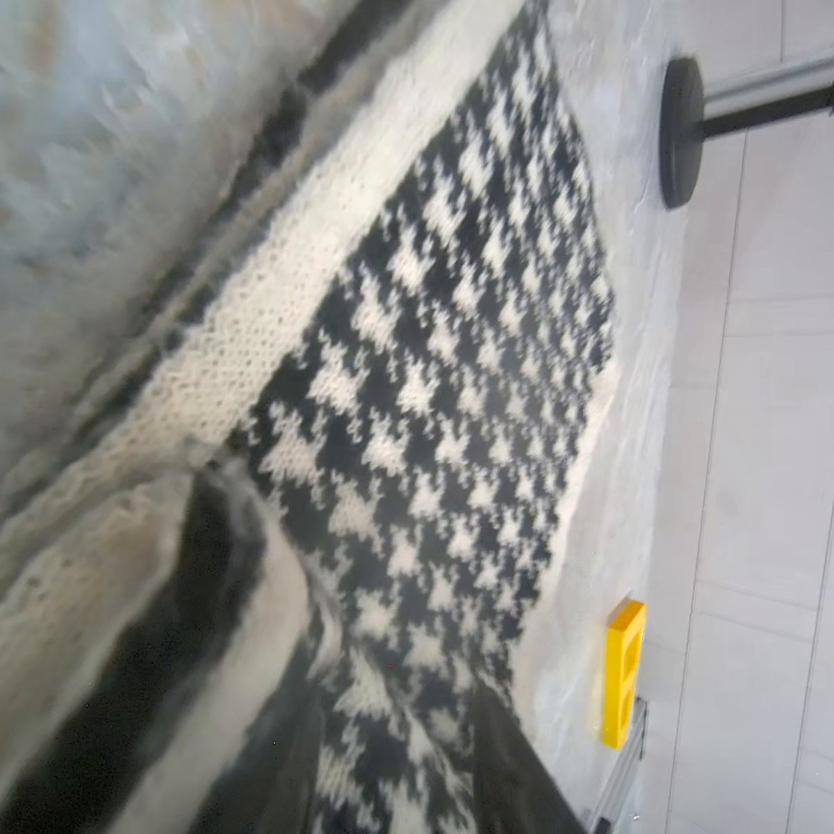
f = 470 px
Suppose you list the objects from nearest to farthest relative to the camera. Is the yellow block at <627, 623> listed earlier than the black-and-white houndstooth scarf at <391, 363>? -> No.
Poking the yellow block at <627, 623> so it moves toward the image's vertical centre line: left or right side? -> Right.
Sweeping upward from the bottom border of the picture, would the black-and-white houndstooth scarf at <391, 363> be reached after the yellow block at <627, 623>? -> Yes.
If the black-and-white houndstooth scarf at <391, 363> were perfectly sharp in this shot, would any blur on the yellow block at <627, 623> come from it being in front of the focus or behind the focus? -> Behind the focus.
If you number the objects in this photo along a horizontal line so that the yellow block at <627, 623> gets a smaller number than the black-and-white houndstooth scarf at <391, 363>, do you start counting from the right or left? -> Right.
